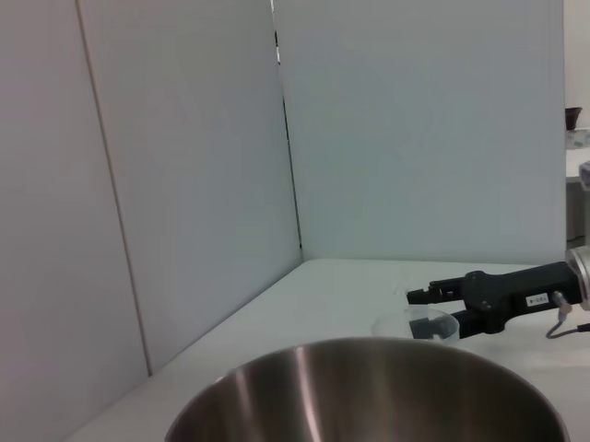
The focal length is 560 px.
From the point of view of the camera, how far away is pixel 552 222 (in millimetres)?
761

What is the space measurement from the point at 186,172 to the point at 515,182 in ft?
1.445

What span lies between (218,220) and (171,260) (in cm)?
10.3

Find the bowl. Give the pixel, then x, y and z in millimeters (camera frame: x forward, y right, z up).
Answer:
(369, 396), at (413, 59, -127)

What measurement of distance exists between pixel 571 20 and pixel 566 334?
84.19 inches

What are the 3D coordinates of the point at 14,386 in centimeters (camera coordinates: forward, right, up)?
(45.8, -22.2, -13.2)

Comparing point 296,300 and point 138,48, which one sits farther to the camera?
point 296,300

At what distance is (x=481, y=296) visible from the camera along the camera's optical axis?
1.608 ft

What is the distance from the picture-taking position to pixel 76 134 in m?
0.515

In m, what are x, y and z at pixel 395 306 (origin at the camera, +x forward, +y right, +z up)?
(0.699, 0.133, -0.103)

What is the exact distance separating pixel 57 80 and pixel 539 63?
1.859 ft

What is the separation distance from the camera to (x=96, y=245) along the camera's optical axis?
534 millimetres

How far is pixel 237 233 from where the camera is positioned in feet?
2.488

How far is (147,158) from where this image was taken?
59.9 cm

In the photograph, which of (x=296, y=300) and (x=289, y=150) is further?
(x=289, y=150)

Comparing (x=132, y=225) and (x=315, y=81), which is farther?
(x=315, y=81)

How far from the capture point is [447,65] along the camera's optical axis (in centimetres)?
76.2

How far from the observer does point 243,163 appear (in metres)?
0.775
